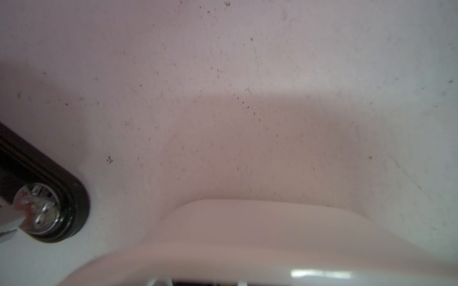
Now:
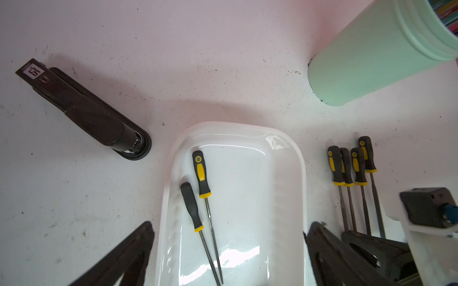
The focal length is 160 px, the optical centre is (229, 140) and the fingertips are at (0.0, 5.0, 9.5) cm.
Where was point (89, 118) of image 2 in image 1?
out of view
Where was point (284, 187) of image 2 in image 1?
out of view
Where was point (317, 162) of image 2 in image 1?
out of view
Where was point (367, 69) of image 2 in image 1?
out of view
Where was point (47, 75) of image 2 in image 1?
out of view
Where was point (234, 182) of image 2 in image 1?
out of view
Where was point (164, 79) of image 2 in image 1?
[103, 48]
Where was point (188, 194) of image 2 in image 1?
out of view
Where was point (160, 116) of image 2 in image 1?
[102, 141]
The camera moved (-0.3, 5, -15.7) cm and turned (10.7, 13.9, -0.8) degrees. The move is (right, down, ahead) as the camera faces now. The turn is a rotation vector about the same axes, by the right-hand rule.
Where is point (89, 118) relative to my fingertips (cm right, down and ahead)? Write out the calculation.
Match in image 1: out of view, so can't triangulate
Depth ≈ 16.3 cm
Right of the camera ≈ -14.4 cm
Down from the camera ≈ -2.1 cm
Offset = (right, down, depth) − fingertips = (-14.4, -2.1, 16.3) − (0.0, 5.0, 9.5) = (-14.4, -7.1, 6.8) cm
Would closing now pinch that exact spot? no
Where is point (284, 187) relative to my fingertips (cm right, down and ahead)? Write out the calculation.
Match in image 1: out of view, so can't triangulate
Depth ≈ 23.3 cm
Right of the camera ≈ 8.0 cm
Down from the camera ≈ 6.4 cm
Offset = (right, down, depth) − fingertips = (8.0, 6.4, 23.3) − (0.0, 5.0, 9.5) = (8.0, 1.4, 13.8) cm
Would closing now pinch that exact spot? no
